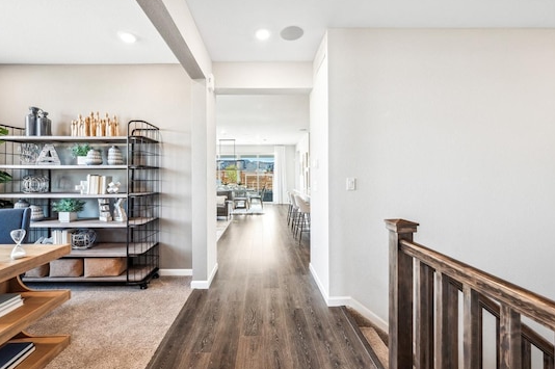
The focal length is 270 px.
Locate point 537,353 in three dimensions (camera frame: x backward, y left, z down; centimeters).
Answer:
(-282, -249, 162)

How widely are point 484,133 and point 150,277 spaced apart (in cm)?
382

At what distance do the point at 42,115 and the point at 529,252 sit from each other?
525cm

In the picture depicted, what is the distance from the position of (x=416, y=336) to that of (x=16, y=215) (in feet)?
9.22

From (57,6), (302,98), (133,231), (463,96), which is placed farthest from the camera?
(302,98)

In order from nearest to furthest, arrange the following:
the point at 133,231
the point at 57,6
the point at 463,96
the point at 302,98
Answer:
the point at 57,6 → the point at 463,96 → the point at 133,231 → the point at 302,98

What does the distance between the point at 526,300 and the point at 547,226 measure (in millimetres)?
2683

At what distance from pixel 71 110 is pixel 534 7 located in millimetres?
4837

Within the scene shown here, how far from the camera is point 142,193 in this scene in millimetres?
2897

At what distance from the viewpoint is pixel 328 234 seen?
2588 mm

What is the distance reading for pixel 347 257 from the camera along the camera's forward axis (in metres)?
2.60

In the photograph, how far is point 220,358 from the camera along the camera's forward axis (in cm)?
184

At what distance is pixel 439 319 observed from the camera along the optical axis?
1.18 meters

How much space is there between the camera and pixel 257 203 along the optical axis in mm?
12203

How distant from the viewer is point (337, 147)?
2.56m

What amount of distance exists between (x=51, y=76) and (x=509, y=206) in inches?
206

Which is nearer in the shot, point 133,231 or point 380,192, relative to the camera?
point 380,192

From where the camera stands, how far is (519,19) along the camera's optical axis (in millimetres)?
2512

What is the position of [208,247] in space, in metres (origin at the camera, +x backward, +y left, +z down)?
(-2.96, 0.78, 0.70)

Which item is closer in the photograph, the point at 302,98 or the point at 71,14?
the point at 71,14

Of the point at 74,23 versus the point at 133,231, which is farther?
the point at 133,231

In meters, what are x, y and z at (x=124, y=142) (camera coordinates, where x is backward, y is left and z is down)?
(-3.11, 1.87, -0.51)

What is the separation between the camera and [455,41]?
262cm
